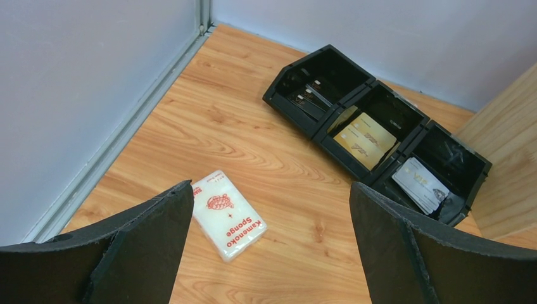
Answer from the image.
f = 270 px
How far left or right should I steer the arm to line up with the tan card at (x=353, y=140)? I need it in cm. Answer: 14.8 cm to the right
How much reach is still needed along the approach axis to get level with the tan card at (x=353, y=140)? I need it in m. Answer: 0.259 m
